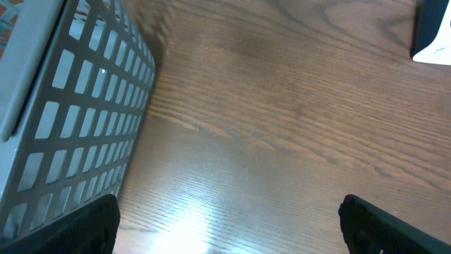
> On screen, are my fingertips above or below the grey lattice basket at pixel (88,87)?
below
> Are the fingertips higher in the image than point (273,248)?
yes
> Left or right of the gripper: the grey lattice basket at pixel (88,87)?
left
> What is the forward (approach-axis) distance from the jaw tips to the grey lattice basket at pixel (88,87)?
11.5 centimetres
